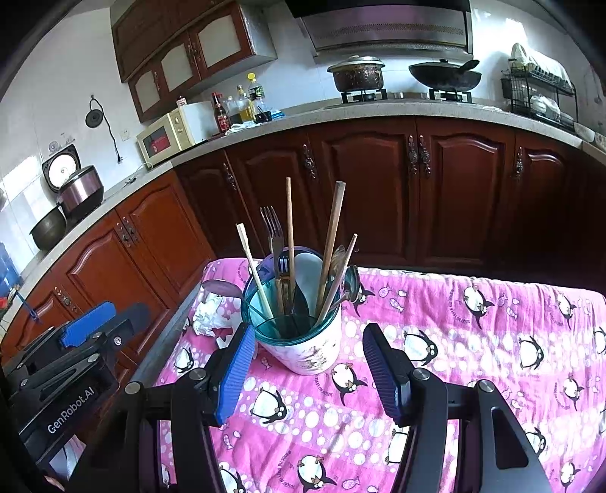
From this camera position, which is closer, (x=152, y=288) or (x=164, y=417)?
(x=164, y=417)

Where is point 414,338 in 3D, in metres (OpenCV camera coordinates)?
(0.158, 0.099, 0.301)

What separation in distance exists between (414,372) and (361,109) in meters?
0.823

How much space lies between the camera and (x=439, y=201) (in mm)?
775

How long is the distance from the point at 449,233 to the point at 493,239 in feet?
0.726

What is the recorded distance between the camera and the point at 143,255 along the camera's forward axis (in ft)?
3.157

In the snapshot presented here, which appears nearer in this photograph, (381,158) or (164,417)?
(164,417)

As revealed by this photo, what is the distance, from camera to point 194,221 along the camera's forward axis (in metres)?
1.260

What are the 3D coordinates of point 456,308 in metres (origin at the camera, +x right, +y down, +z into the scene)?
(0.219, 0.057, 0.284)

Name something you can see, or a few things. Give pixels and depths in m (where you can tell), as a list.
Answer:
- pink penguin cloth (473, 341): 0.263 m
- fork (273, 231): 0.294 m
- utensil cup (303, 334)

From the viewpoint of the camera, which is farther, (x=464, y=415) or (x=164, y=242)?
(x=164, y=242)

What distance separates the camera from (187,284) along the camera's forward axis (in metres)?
1.264

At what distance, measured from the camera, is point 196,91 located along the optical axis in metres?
1.096

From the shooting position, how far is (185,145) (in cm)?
114.9

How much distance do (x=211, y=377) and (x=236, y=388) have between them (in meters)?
0.014

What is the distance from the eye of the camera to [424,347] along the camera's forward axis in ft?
0.946

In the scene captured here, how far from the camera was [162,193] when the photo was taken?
102.5cm

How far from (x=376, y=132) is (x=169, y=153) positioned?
1.254 metres
